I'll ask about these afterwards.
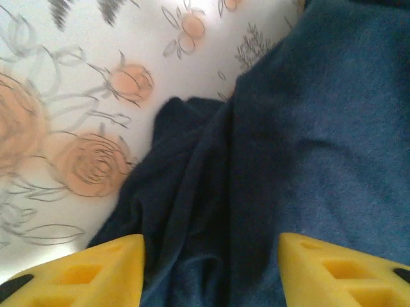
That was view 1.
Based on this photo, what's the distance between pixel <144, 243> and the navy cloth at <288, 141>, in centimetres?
Around 6.6 cm
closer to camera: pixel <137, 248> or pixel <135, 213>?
Pixel <137, 248>
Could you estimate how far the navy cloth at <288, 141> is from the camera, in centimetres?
Around 9.7 cm
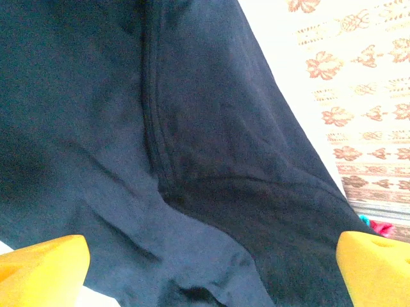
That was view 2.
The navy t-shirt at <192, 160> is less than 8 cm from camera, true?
No
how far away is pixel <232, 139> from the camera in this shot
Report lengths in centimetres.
Around 19.7 cm
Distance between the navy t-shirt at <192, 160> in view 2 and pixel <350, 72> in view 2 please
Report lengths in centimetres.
Around 41.9 cm
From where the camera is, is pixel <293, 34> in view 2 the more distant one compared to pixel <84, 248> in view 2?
Yes
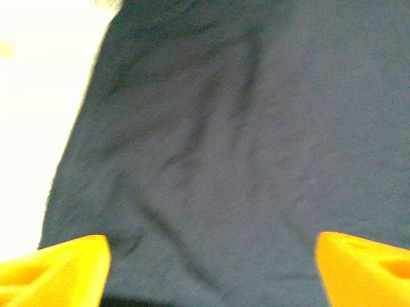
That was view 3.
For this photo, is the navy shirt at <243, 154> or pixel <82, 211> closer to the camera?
Pixel <82, 211>
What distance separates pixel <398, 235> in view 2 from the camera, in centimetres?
Around 74.5 cm
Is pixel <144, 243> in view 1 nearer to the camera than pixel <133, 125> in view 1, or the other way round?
Pixel <144, 243> in view 1
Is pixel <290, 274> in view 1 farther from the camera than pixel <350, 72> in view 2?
No
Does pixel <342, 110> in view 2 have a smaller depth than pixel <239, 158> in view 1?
No
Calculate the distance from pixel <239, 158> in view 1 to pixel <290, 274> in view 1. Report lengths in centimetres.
Around 4.7 cm
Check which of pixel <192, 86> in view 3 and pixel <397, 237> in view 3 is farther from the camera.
Pixel <397, 237> in view 3
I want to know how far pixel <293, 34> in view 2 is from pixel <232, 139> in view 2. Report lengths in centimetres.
Around 34.4 cm
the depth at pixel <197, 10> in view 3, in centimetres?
Around 20.1 cm
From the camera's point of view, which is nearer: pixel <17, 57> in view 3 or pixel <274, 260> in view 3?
Pixel <17, 57> in view 3
